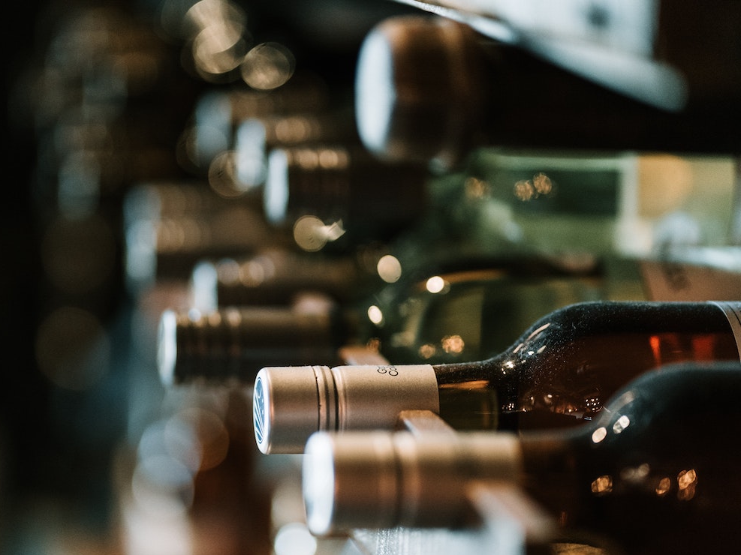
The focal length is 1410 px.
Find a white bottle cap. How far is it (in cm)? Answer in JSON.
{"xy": [335, 400], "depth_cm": 44.3}
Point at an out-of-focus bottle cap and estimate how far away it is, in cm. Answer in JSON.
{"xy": [399, 478], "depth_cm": 37.8}
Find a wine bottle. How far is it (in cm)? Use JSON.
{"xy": [367, 321], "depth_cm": 63.9}
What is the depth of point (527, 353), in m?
0.492
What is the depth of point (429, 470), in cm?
37.5
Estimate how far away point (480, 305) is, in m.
0.610
